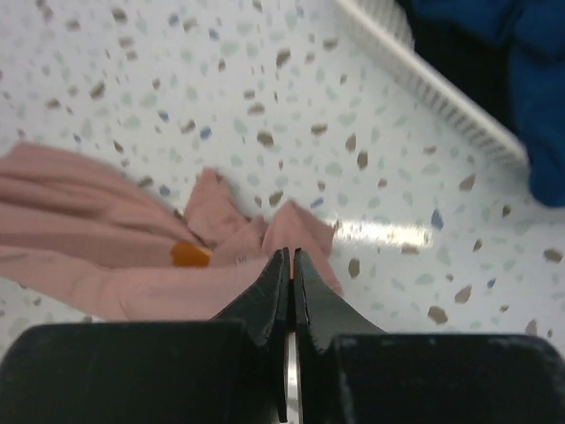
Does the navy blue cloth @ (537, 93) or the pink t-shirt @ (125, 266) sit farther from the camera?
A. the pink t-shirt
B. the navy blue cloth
A
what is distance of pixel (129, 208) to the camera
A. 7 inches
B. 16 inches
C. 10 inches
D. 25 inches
B
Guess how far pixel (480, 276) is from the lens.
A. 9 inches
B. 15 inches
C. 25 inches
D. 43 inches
B
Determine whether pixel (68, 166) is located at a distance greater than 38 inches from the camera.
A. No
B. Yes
A
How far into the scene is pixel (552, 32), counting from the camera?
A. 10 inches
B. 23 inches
A
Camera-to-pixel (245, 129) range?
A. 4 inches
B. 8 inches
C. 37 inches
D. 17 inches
D
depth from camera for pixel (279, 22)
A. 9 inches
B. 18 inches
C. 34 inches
B
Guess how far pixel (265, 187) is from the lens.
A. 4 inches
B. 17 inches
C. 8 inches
B
